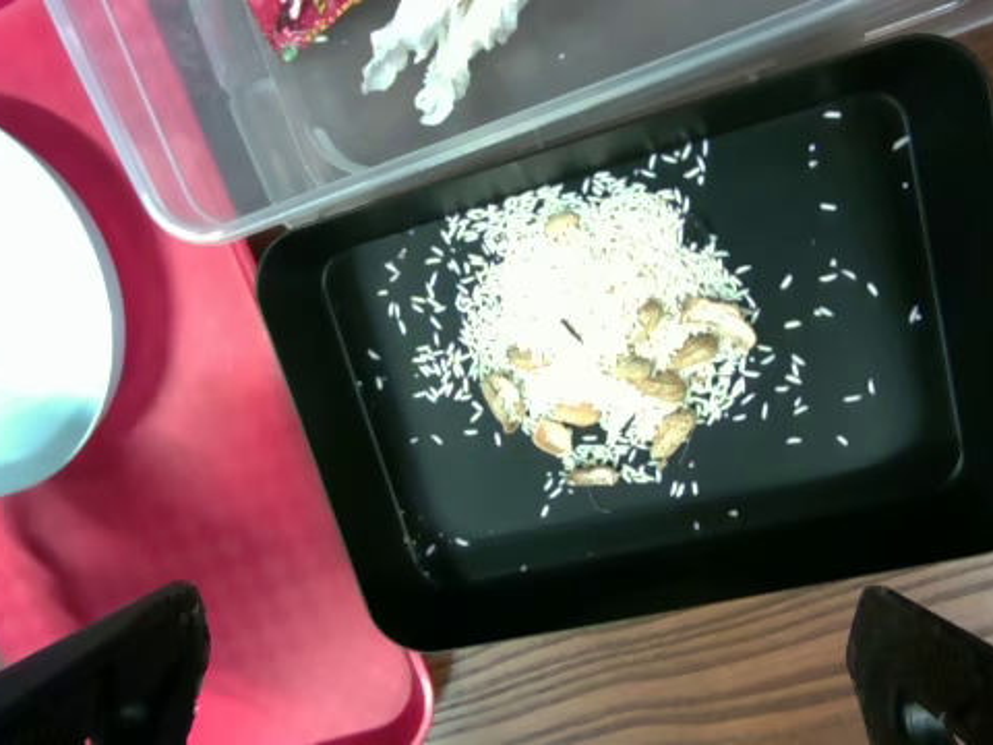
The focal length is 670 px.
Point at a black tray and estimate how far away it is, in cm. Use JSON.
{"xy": [820, 510], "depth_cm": 28.9}
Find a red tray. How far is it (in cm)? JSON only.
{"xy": [187, 499], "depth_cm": 33.1}
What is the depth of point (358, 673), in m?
0.338
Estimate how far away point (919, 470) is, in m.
0.279
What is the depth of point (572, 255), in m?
0.277
